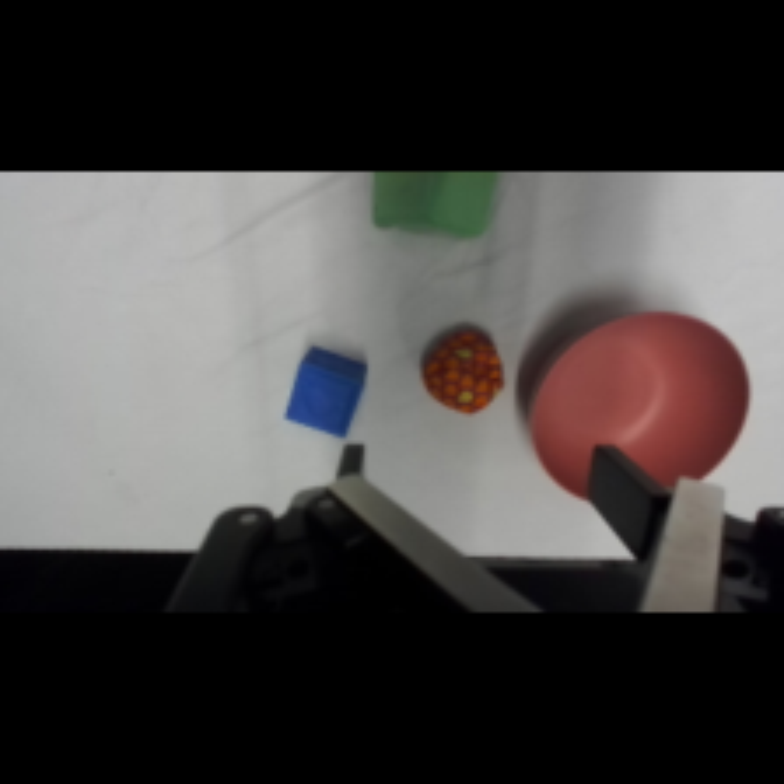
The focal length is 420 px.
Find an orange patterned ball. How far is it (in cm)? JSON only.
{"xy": [463, 372], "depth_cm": 35.4}
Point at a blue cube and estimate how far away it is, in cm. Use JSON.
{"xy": [327, 390], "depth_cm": 36.2}
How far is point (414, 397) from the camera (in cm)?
41.7
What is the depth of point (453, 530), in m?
0.470
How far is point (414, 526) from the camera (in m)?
0.092
